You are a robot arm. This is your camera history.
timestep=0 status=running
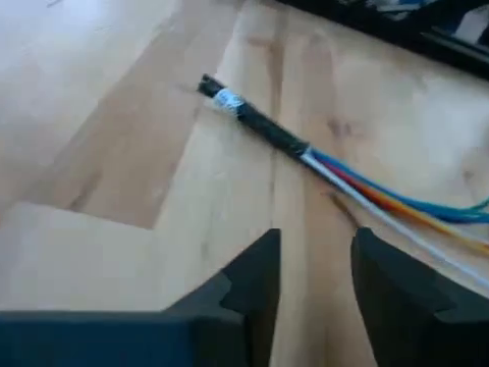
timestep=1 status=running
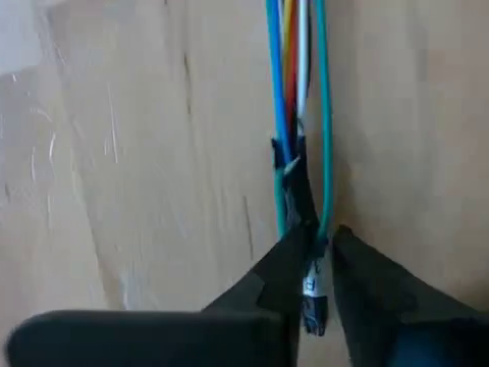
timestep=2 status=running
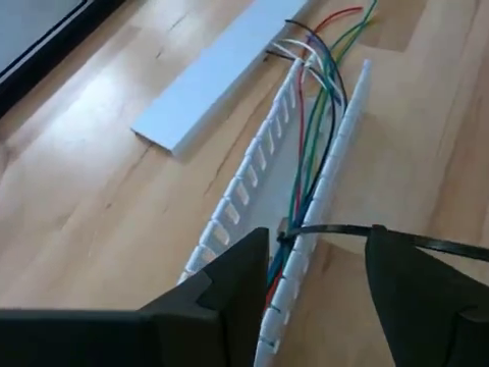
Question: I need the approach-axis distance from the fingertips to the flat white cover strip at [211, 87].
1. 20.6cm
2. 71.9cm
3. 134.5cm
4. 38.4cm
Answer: 1

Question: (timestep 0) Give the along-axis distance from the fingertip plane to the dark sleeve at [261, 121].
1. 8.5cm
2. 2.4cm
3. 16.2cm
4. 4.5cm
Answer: 1

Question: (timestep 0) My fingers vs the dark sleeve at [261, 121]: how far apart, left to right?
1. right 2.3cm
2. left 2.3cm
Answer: 2

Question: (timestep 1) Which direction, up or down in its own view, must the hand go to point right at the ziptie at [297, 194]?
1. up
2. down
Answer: 1

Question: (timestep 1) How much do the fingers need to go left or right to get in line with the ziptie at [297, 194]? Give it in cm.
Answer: left 0.6cm

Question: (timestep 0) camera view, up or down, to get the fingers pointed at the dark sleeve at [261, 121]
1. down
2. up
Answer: 2

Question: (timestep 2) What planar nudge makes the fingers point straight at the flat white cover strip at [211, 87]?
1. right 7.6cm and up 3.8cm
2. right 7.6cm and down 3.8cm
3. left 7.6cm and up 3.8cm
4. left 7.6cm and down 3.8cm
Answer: 3

